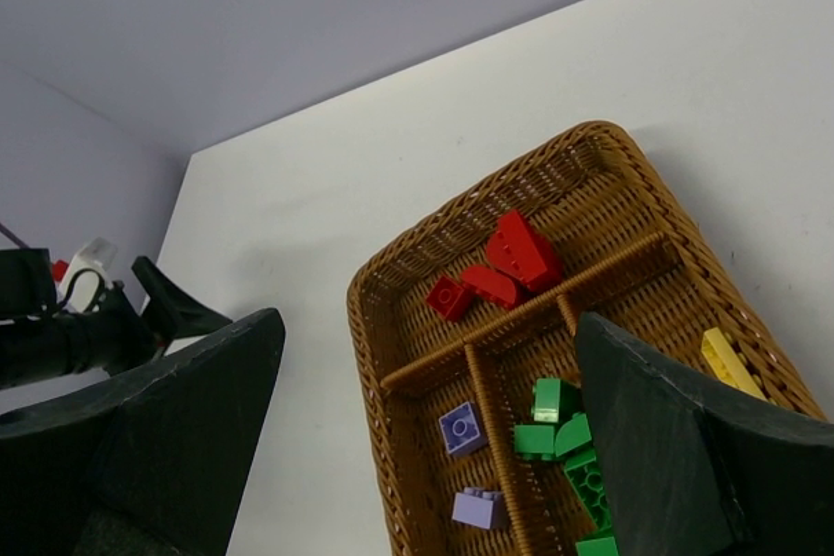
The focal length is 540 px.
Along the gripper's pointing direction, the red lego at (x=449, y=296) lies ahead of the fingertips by 20.4 cm.
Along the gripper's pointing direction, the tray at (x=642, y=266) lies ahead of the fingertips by 16.9 cm.
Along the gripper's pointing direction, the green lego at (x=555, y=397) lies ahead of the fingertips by 9.1 cm.
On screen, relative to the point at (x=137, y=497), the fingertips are higher.
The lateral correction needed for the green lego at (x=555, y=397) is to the right.
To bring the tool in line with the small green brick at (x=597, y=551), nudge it right.
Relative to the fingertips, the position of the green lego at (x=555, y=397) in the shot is lower.
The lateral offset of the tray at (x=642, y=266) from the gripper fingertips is 14.9 cm right.
